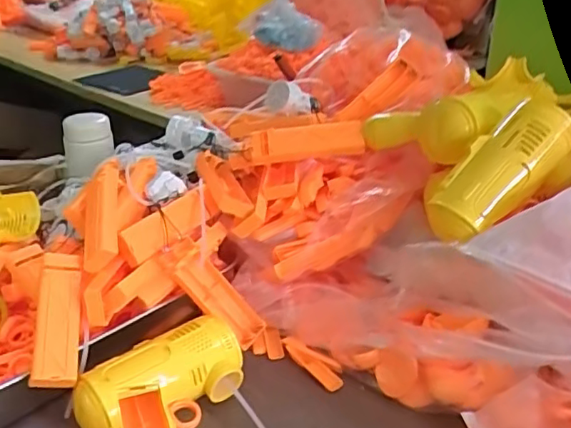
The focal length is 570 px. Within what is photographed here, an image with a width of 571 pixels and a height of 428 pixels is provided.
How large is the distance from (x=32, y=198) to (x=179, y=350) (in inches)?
9.93

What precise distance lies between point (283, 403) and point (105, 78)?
1.323 meters

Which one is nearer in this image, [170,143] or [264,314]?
[264,314]

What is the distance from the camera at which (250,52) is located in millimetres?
1133

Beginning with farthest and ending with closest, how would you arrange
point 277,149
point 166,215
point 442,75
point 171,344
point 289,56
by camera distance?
1. point 289,56
2. point 442,75
3. point 277,149
4. point 166,215
5. point 171,344

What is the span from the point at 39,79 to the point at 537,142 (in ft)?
5.226

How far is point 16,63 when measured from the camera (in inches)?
67.56

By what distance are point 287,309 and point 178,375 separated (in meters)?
0.133

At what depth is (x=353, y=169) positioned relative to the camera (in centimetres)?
57.3

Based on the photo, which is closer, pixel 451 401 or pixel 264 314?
pixel 451 401

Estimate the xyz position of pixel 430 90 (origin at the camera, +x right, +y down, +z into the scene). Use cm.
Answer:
(15.7, -13.5, 63.0)

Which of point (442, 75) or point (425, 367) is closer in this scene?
point (425, 367)

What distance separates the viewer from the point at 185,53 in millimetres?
1708

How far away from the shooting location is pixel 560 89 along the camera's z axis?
0.612 meters

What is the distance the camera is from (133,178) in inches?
21.91

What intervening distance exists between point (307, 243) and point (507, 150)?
0.604 ft

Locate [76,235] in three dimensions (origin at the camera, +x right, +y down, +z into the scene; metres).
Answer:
(-0.201, 0.020, 0.536)

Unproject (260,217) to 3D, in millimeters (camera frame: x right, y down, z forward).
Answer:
(-24, 3, 531)

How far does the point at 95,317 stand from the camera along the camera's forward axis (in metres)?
0.442

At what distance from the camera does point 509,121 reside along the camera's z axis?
1.555 feet

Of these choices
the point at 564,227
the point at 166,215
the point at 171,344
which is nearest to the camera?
the point at 564,227

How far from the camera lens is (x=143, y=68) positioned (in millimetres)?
1601

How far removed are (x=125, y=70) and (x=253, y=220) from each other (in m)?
1.231
